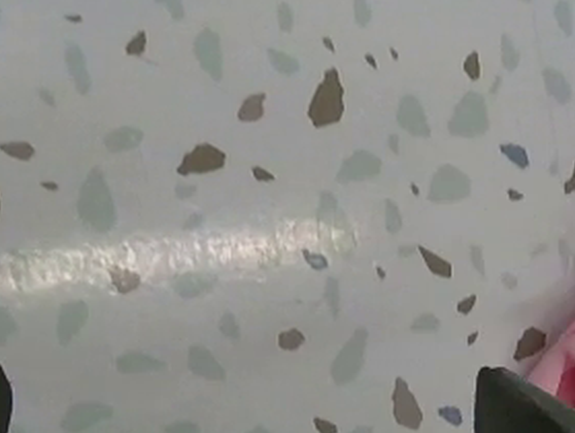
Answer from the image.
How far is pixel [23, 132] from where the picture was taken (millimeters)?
272
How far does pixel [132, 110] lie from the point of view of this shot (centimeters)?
28.8
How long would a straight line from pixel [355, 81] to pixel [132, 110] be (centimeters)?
9.2
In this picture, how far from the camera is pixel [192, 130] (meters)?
0.296
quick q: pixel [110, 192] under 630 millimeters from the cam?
yes
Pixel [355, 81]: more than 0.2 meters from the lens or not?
yes
